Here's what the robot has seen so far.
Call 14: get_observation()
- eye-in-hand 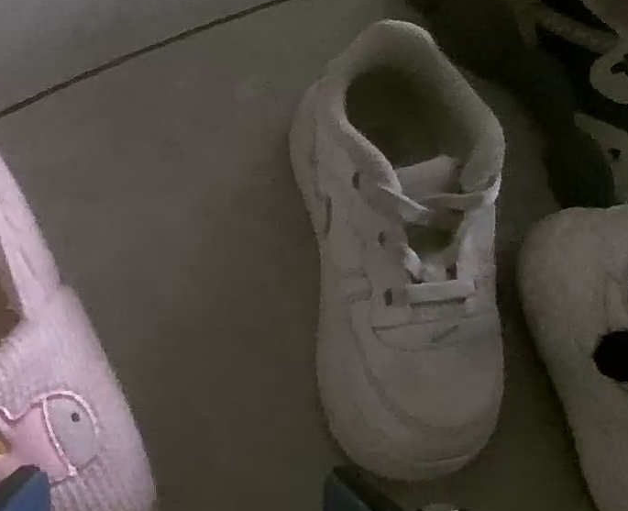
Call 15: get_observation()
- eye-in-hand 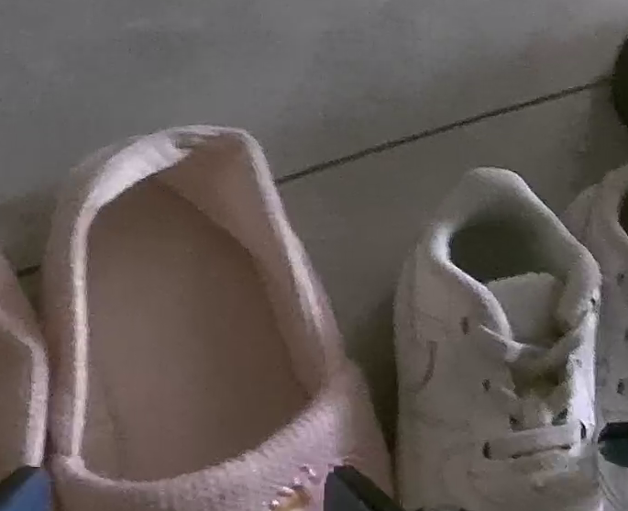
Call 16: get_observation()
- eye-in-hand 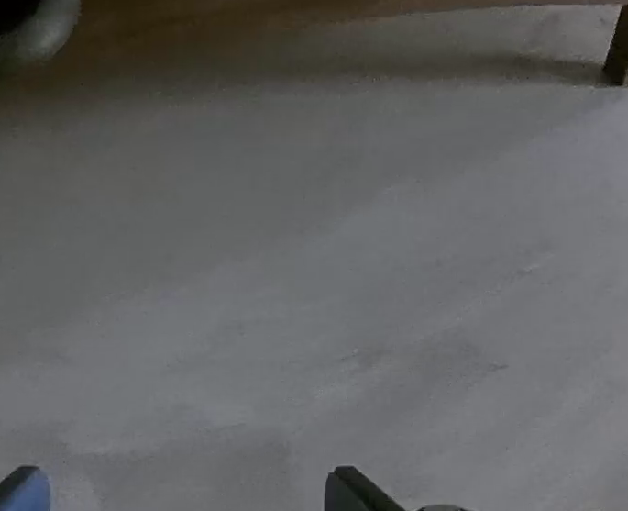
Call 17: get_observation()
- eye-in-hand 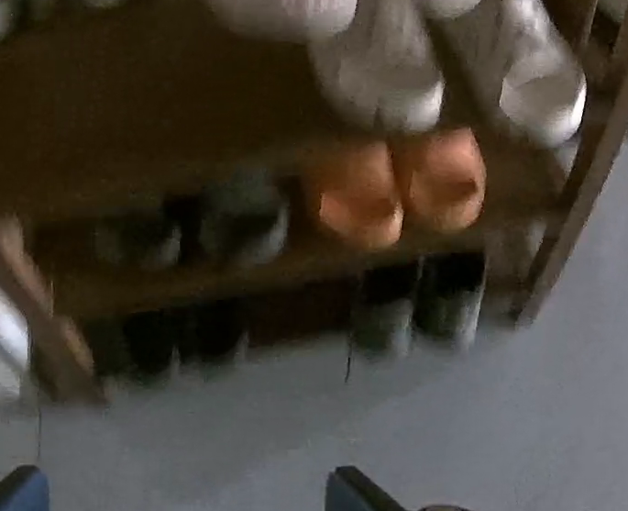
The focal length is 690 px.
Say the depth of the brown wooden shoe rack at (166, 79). About 25.5 inches from the camera.
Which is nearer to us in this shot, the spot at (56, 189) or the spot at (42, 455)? Pretty sure it's the spot at (56, 189).
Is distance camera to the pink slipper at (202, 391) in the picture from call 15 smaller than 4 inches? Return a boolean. false
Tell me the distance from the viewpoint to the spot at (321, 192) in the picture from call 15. Around 10.7 inches.
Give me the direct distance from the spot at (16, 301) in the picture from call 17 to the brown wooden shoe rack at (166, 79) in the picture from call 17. Close to 11.0 inches.
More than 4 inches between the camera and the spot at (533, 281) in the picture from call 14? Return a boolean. true
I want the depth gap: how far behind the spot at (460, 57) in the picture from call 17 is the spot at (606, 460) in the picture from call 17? The gap is 10.6 inches.
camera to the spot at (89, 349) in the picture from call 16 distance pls Depth: 14.9 inches.
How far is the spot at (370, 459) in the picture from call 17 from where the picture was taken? It's 36.5 inches away.
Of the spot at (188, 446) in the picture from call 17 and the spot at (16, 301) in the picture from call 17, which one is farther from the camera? The more distant is the spot at (188, 446) in the picture from call 17.
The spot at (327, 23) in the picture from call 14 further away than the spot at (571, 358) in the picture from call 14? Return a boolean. true
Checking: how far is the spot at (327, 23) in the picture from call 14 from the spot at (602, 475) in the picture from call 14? It comes to 8.3 inches.
